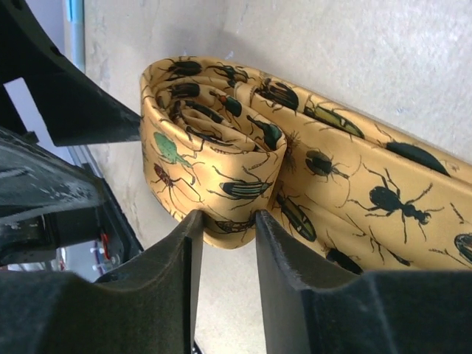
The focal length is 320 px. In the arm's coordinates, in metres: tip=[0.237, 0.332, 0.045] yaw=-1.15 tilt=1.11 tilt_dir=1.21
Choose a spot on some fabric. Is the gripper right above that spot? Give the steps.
Fabric: at (253, 145)
Going straight down, the gripper lands at: (285, 202)
Error right in the image ≈ 0.016 m (measured in the arm's xy plane; from this camera angle, the point appears left of the landing spot)
Error up in the image ≈ 0.033 m
Image right, in the arm's axes = (cos(yaw), sin(yaw)) = (cos(-1.15), sin(-1.15)) = (0.408, -0.913)
Image up, in the arm's axes = (-sin(yaw), cos(yaw)) = (0.913, 0.408)
Move = error right × image right + error up × image up = 0.016 × (0.408, -0.913) + 0.033 × (0.913, 0.408) = (0.037, -0.001) m
New position = tip + move = (0.237, 0.332) + (0.037, -0.001) = (0.274, 0.331) m
Distance to move = √(0.037² + (-0.001)²) = 0.037 m
Lined up (within 0.02 m)? 0.037 ≥ 0.02, so no
